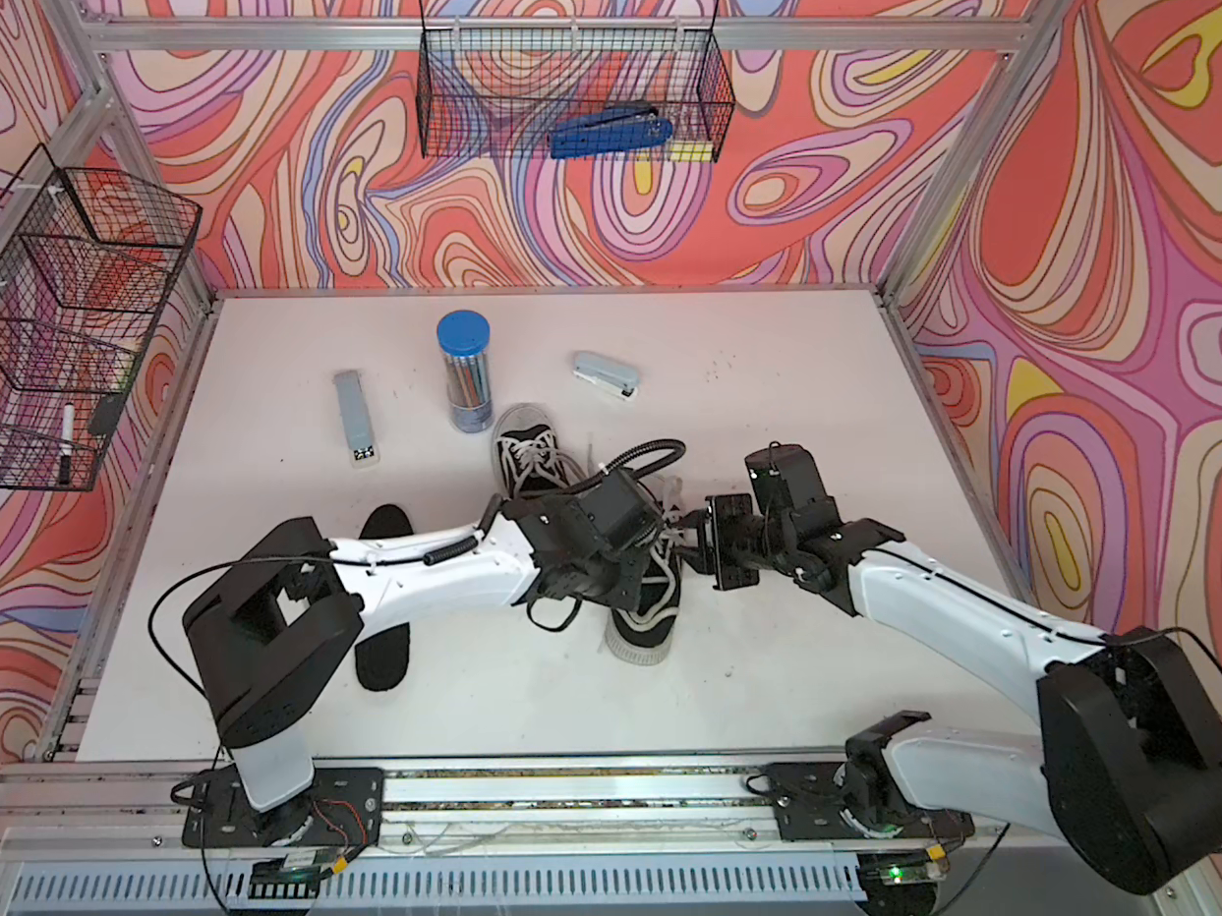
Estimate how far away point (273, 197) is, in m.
1.121
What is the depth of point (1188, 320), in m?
0.711
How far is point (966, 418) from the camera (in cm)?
106.7
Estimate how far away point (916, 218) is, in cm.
117.2
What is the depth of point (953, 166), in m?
1.065
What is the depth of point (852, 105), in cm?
101.5
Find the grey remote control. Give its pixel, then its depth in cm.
(359, 428), 97.6 cm
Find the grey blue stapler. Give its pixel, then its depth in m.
(615, 378), 1.064 m
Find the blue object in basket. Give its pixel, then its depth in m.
(644, 127), 0.882 m
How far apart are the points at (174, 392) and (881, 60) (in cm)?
114.5
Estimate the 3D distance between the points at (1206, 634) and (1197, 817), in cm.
37.9
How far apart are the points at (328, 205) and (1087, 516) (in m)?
1.096
